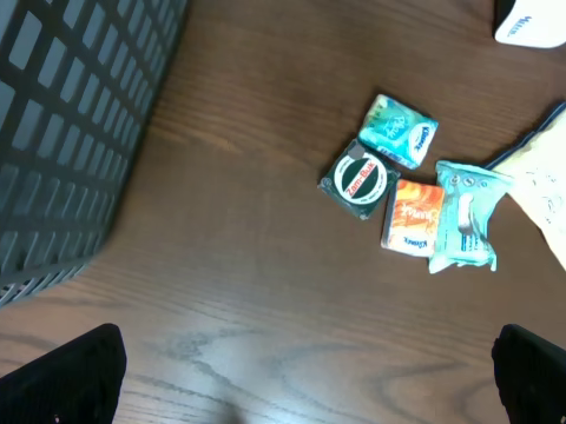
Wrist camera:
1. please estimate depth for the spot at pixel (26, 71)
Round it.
Close to 0.19 metres.
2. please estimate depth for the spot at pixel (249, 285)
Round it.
Close to 0.41 metres.
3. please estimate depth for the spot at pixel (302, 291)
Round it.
Close to 0.41 metres.
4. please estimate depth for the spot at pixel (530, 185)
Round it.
Close to 0.39 metres.
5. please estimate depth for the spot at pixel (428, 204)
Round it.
Close to 0.39 metres.
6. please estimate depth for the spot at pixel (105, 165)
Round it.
Close to 0.32 metres.
